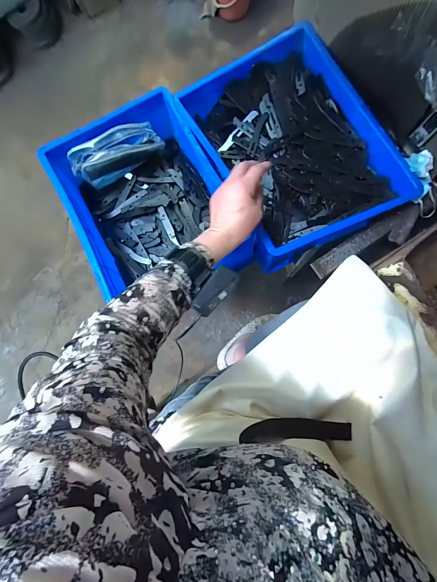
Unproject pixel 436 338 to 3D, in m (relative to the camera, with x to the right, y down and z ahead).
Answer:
(0.309, 0.067, 0.381)

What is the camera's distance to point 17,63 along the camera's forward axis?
150.6 cm

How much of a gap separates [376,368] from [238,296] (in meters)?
0.850

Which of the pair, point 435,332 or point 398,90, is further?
point 398,90

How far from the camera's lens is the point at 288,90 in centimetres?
55.0

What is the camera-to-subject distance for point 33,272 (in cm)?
138.4

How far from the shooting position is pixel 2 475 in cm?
12.3

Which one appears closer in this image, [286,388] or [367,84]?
[286,388]

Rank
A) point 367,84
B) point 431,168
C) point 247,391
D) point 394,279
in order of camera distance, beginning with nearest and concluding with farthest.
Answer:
point 247,391, point 394,279, point 431,168, point 367,84

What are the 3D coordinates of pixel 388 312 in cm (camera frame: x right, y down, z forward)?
(24.0, 2.9, 37.9)

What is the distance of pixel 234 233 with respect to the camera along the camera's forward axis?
38.8 centimetres

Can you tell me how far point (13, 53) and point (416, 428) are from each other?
7.719 ft

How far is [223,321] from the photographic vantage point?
4.107ft

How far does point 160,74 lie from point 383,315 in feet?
5.472

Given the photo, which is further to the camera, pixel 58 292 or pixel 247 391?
pixel 58 292

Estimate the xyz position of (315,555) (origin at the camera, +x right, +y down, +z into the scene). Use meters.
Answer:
(0.057, 0.155, 0.157)

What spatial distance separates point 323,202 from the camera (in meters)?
0.544

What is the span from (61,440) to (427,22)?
63.4 cm

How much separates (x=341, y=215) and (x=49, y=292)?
54.25 inches

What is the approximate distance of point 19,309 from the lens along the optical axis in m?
1.299

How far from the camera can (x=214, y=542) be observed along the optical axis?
0.129m

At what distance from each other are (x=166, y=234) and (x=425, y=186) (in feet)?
1.690

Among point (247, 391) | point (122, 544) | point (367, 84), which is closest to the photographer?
point (122, 544)
